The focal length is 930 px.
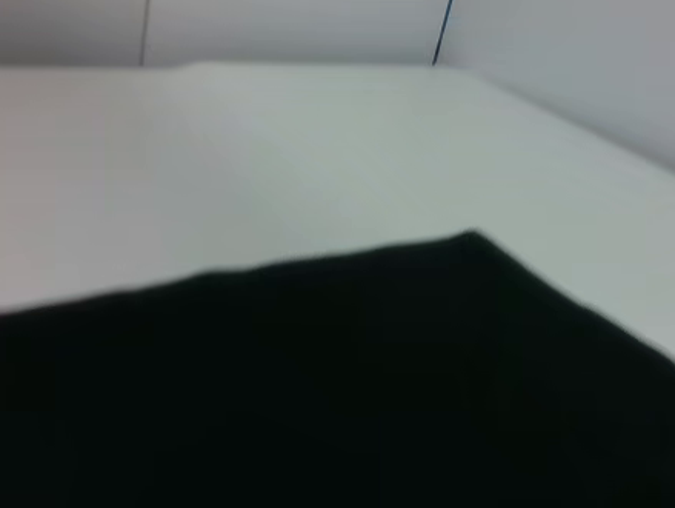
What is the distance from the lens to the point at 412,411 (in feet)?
1.60

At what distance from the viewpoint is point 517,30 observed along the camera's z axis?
1.10 meters

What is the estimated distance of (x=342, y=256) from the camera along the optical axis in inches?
24.66

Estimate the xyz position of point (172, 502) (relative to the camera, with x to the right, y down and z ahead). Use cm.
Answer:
(-7.0, 10.6, 39.5)

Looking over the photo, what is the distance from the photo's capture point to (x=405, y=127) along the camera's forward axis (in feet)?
2.97

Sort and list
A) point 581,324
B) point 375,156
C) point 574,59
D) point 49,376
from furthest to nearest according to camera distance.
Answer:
point 574,59
point 375,156
point 581,324
point 49,376

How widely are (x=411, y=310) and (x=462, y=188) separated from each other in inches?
9.36

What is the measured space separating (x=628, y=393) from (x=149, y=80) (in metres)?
0.52

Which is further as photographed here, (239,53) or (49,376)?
(239,53)

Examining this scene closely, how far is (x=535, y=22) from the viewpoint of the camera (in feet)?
3.53

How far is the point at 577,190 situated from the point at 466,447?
0.43 meters

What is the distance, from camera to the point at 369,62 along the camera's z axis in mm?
1097

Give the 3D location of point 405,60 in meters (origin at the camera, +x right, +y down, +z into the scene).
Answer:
(0.081, -0.231, 1.132)

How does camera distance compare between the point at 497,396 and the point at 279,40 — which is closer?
the point at 497,396

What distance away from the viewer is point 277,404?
47.0cm

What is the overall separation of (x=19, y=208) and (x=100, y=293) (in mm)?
108

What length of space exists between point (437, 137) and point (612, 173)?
0.18 m

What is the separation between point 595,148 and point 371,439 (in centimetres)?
59.8

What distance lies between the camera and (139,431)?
1.411 ft

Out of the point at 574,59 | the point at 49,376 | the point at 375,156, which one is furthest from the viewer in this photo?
the point at 574,59

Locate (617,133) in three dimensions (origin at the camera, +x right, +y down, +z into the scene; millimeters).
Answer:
(300, -129, 1016)

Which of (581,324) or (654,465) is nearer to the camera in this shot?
(654,465)

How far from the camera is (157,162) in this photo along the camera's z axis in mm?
707
